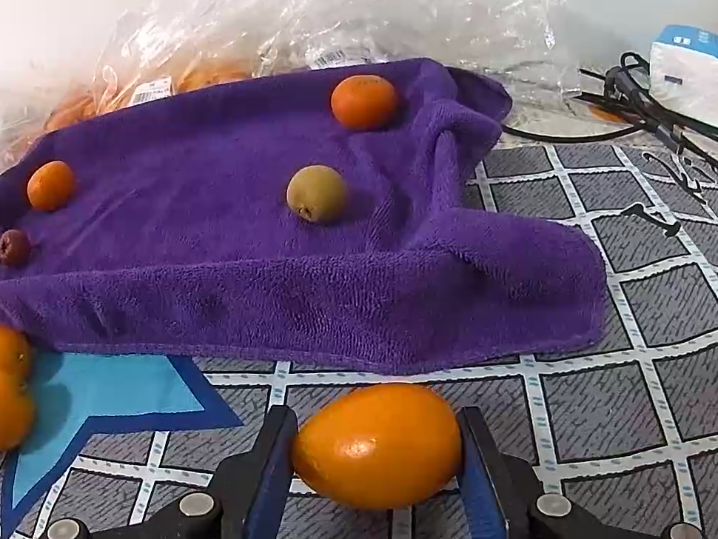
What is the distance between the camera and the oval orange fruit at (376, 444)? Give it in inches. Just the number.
3.7
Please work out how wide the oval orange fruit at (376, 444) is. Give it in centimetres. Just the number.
3.9
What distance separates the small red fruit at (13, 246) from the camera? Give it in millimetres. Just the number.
214
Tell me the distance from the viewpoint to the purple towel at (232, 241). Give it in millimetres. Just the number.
206
